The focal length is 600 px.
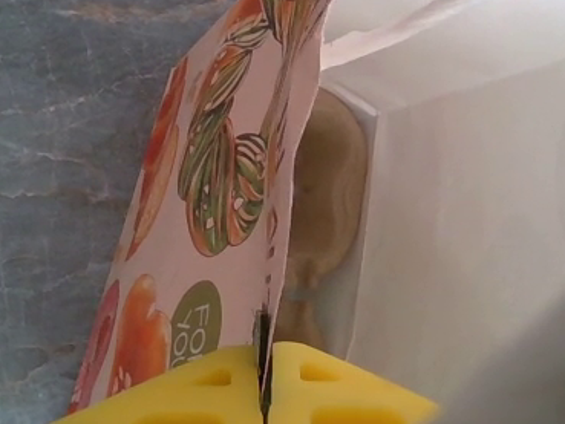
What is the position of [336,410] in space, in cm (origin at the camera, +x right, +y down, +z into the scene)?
(0.6, 2.3, 7.4)

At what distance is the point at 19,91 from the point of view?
30.4 centimetres

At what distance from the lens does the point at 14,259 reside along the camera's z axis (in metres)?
0.302

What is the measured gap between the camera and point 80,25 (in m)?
0.318

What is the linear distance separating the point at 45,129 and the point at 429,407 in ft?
0.930

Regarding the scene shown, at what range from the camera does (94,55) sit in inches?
12.63

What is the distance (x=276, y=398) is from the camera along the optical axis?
0.075 metres

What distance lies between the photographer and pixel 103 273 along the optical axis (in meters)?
0.321

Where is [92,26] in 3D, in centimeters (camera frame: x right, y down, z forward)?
(-10.5, -10.2, 32.0)

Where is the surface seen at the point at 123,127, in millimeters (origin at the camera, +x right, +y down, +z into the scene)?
(-88, -47, 327)

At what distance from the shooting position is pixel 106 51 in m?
0.324

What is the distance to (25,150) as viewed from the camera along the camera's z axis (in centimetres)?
30.5

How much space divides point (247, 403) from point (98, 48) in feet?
0.949

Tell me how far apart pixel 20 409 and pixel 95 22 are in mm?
206

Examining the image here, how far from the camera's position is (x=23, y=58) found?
30.5 cm

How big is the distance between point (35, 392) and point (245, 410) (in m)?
0.270

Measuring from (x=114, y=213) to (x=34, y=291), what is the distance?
0.056m
